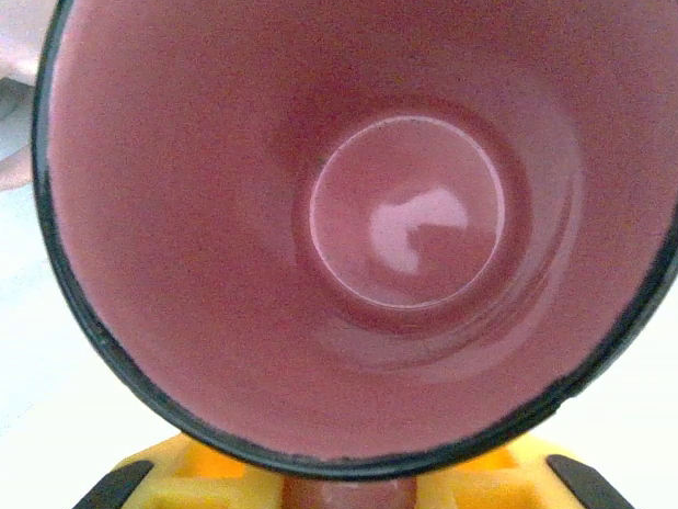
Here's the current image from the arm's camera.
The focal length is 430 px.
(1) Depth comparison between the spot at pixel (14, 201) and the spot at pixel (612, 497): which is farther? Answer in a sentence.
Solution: In terms of distance to the camera, between the spot at pixel (14, 201) and the spot at pixel (612, 497) the larger belongs to the spot at pixel (14, 201).
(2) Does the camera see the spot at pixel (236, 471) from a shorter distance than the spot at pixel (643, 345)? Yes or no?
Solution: yes
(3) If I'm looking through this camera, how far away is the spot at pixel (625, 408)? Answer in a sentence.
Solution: Looking through the camera, the spot at pixel (625, 408) is about 177 mm away.
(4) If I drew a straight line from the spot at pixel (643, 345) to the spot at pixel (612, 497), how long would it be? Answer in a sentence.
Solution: Between the spot at pixel (643, 345) and the spot at pixel (612, 497), the distance is 151 mm.
